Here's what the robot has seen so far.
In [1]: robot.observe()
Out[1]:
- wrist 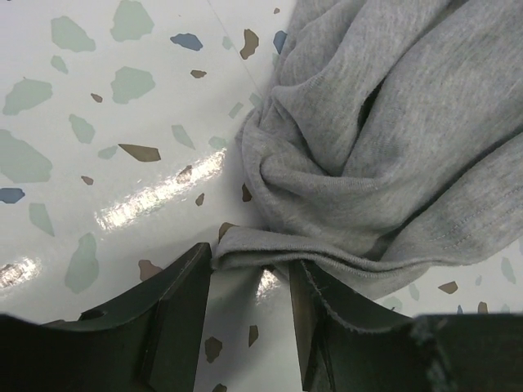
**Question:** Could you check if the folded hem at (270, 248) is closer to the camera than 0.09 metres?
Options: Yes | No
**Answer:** No

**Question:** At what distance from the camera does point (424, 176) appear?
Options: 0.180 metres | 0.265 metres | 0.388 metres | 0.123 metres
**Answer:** 0.123 metres

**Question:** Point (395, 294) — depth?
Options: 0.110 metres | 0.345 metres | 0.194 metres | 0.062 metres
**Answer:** 0.194 metres

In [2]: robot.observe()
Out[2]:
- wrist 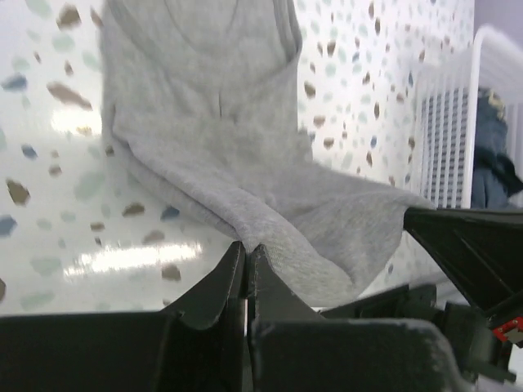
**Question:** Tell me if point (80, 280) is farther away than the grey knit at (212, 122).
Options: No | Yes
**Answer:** No

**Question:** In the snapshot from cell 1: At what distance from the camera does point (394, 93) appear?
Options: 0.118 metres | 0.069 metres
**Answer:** 0.118 metres

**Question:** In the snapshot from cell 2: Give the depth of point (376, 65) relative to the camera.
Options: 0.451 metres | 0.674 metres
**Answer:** 0.451 metres

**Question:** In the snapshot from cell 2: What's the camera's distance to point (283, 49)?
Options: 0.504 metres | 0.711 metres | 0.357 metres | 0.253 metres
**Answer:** 0.357 metres

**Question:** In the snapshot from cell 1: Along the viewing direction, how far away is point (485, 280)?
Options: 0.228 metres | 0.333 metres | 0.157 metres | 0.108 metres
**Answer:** 0.228 metres

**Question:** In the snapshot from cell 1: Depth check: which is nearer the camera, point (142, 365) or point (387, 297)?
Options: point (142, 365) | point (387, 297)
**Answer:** point (142, 365)

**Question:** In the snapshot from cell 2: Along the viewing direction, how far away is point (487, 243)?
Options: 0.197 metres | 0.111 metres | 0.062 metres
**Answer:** 0.197 metres

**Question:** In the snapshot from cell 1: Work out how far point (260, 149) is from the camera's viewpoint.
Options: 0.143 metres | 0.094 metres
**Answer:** 0.143 metres

